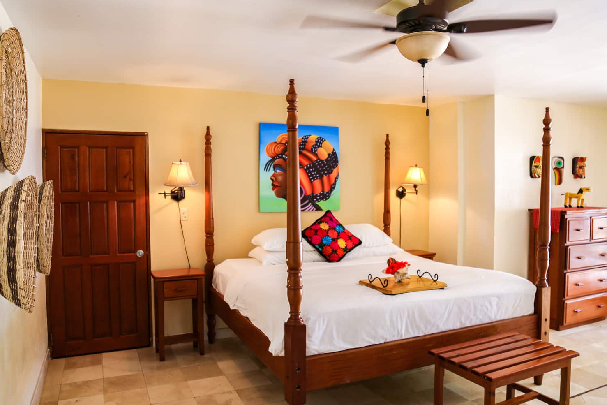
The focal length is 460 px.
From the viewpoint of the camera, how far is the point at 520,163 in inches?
192

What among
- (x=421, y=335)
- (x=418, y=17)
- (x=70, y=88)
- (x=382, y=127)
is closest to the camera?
(x=418, y=17)

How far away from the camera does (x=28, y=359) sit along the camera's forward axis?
2.91 metres

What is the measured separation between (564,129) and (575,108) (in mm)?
327

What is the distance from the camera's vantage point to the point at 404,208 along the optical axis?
5362 millimetres

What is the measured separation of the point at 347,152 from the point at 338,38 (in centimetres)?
219

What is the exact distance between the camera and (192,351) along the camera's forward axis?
414cm

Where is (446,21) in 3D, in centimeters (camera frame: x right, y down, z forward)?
(72, -91, 231)

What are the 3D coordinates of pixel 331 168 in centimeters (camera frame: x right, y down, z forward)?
(29, -36, 492)

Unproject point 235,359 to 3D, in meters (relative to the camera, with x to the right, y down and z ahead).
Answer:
(-0.57, 1.33, 3.93)

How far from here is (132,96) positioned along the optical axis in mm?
4168

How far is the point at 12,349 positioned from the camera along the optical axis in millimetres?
2417

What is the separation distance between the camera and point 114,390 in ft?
10.9

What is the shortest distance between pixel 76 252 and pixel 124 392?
136 centimetres

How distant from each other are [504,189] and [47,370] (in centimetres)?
449

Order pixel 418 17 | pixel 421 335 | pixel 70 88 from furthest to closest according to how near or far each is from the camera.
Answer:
pixel 70 88 > pixel 421 335 > pixel 418 17

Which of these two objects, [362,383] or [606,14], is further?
[362,383]

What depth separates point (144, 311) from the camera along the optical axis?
167 inches

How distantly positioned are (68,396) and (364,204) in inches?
129

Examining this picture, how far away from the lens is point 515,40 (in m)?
2.95

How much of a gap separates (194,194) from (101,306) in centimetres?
127

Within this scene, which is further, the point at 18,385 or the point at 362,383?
the point at 362,383
